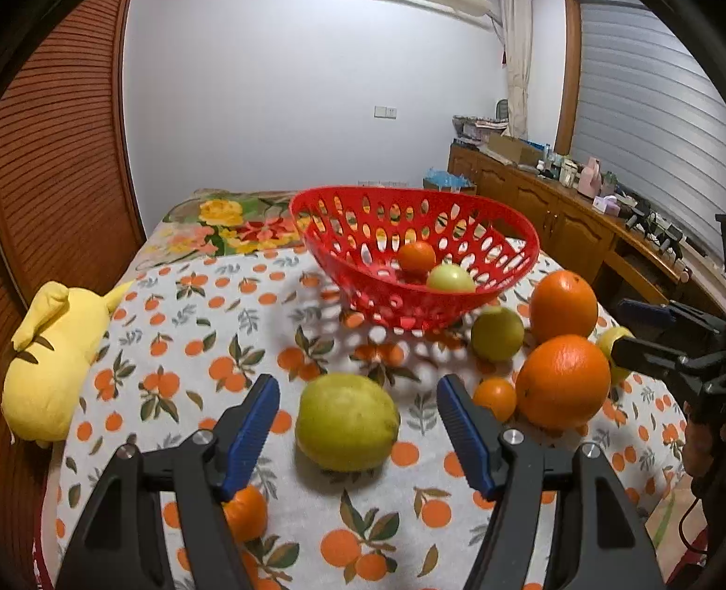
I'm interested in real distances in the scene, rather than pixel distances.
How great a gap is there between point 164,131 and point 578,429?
7.937 feet

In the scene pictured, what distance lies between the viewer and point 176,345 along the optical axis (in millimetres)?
242

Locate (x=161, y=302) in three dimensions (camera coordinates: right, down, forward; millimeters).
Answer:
(-246, 7, 289)

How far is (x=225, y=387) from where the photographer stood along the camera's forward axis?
21.3 cm

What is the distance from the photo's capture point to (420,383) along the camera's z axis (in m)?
0.23

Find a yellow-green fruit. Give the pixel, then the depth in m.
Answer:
(345, 422), 0.143 m

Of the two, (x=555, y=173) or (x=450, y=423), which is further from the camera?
(x=555, y=173)

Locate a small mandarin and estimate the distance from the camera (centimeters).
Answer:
(245, 511), 11.6 centimeters

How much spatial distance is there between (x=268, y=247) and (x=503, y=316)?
34.43 inches

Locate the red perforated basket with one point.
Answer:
(503, 218)

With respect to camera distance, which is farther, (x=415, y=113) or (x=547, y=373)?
(x=415, y=113)

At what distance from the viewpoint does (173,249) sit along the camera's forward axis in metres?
0.83

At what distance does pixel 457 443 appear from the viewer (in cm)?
8.8

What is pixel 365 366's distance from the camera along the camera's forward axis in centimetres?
24.4

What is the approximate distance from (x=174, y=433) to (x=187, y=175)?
85.42 inches

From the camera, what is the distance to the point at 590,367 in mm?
156

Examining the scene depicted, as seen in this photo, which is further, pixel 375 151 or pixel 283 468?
pixel 375 151

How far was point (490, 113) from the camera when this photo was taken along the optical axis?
196.0cm

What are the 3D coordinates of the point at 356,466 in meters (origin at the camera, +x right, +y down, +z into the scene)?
(-0.003, 0.100, 0.147)

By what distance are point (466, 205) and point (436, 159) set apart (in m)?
2.13

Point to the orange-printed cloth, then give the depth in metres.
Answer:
(199,331), 0.261 metres
